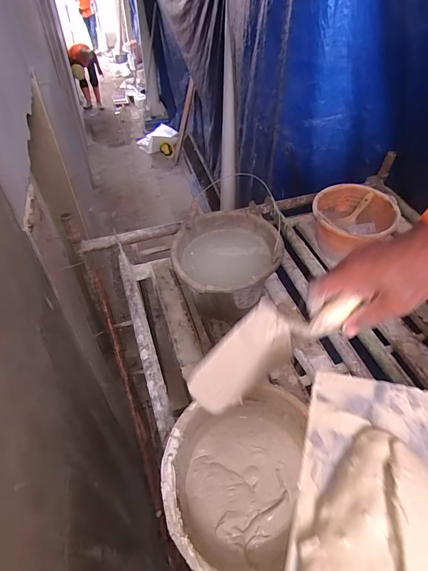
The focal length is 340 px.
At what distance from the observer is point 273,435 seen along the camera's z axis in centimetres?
64.0

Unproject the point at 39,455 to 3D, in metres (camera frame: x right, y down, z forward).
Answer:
(-0.281, 0.273, 0.552)

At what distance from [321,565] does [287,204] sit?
122.4 cm

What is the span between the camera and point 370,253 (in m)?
0.359

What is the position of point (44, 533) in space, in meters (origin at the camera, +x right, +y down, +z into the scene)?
(-0.240, 0.351, 0.488)

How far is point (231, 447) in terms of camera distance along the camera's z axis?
63.7 cm

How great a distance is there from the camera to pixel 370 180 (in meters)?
1.342

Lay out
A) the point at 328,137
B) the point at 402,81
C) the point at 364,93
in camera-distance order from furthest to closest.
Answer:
the point at 328,137 > the point at 364,93 > the point at 402,81

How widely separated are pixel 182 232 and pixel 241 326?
0.527 metres

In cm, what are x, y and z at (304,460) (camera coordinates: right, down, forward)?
(6.2, 12.0, 23.6)

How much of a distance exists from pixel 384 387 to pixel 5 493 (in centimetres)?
43.8

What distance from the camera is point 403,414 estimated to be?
0.251 meters

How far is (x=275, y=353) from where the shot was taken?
0.427 metres

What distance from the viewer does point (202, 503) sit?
0.570 m

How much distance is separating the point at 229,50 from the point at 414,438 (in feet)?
7.374

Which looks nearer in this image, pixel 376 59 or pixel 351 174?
pixel 376 59

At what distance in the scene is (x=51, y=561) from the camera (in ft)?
1.603

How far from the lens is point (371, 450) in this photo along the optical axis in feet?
0.739

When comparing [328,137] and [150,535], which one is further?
[150,535]

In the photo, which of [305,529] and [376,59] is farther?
[376,59]

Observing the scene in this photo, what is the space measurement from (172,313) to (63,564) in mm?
570

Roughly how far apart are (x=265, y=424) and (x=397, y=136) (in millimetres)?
1132

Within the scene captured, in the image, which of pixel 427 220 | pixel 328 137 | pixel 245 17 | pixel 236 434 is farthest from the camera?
pixel 245 17
